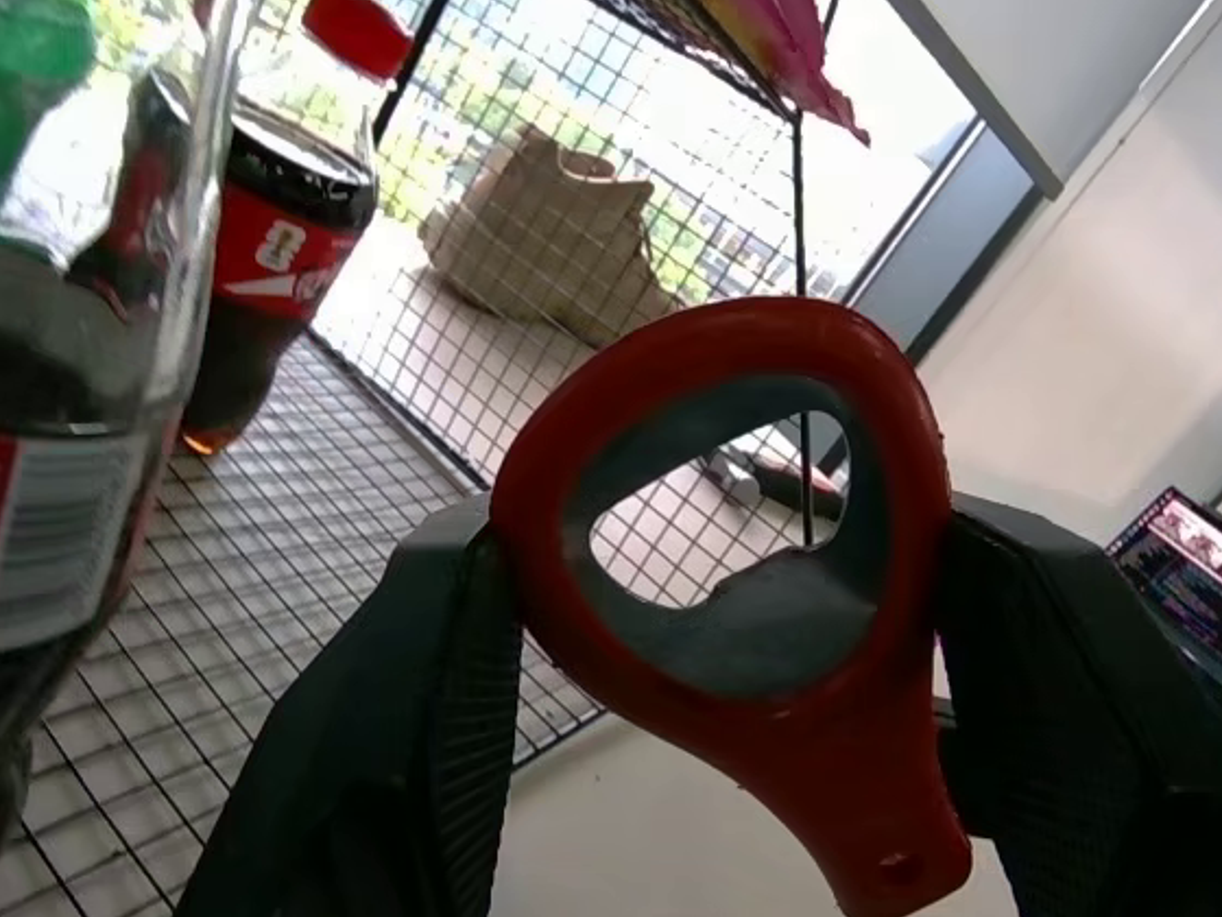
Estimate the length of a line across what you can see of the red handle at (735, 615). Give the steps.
True size ≈ 4.0 cm
Edges: (528, 627), (924, 606)
Apparent size = √((924 − 528)² + (627 − 606)²) = 397 px
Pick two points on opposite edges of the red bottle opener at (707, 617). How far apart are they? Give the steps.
True size ≈ 4.0 cm
Edges: (528, 628), (925, 605)
Apparent size = √((925 − 528)² + (628 − 605)²) = 398 px
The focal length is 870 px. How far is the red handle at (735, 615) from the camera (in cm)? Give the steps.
Depth = focal length × true size / apparent size = 870 × 4.0 / 397 = 8.8 cm
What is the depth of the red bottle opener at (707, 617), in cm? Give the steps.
Depth = focal length × true size / apparent size = 870 × 4.0 / 398 = 8.7 cm
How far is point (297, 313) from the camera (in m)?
0.27
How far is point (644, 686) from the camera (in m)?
0.09
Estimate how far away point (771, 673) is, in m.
0.09
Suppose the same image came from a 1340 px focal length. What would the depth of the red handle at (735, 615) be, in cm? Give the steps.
Depth = focal length × true size / apparent size = 1340 × 4.0 / 397 = 13.5 cm
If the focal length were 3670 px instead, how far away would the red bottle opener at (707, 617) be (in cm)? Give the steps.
Depth = focal length × true size / apparent size = 3670 × 4.0 / 398 = 36.9 cm
